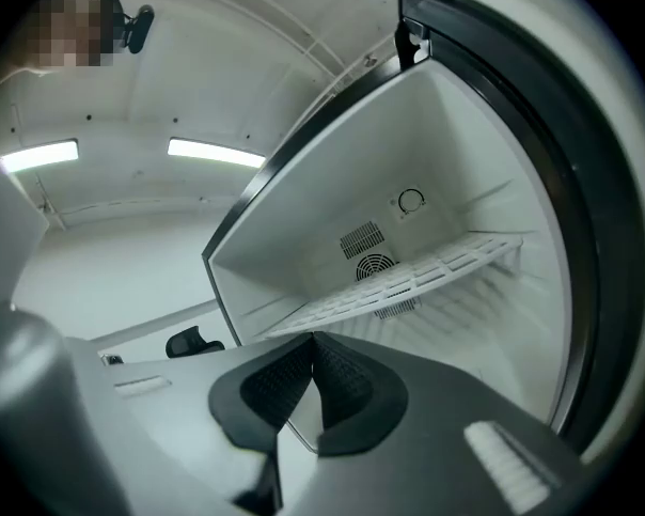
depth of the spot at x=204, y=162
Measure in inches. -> Approximately 75.7 in.
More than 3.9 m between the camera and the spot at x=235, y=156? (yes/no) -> No.
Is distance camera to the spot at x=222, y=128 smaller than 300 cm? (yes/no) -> Yes.
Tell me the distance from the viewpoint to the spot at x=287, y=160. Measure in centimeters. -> Approximately 14.5 cm.
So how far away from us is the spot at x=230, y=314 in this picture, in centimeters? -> Approximately 23.5 cm.
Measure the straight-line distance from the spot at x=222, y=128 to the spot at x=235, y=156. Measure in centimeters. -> Approximately 63.0 cm.
